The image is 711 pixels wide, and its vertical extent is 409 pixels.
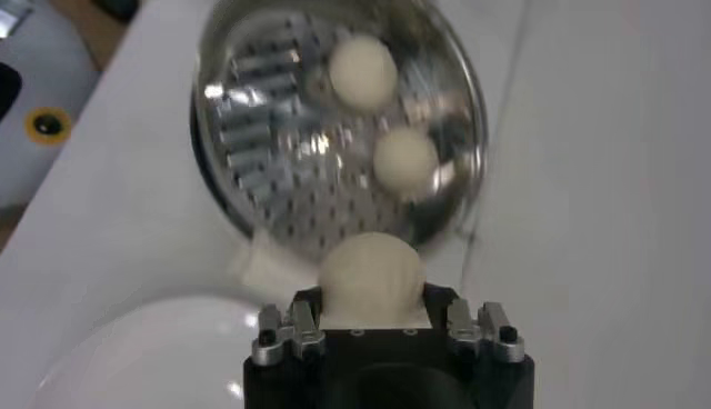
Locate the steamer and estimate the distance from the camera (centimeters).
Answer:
[246, 123], 35.7 centimeters

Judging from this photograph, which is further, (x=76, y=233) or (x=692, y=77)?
(x=692, y=77)

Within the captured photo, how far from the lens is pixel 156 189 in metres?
0.448

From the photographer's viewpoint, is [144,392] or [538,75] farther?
[538,75]

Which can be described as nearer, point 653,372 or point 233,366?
point 653,372

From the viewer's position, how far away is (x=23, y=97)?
795mm

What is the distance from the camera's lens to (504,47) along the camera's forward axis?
29.43 inches

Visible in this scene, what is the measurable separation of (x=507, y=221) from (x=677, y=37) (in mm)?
332

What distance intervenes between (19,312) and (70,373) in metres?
0.084

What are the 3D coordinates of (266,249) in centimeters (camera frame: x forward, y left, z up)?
(30.3, 7.6, -3.1)

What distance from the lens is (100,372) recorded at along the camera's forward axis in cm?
39.5

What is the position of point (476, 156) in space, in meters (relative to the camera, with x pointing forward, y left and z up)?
(0.402, -0.129, 0.061)

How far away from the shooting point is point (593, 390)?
413 millimetres

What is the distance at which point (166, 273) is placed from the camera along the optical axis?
0.443 meters

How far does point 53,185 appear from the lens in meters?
0.405

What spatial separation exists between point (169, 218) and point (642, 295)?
1.846ft

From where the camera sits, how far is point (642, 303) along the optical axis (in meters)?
0.405

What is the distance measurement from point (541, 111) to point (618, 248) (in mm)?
292
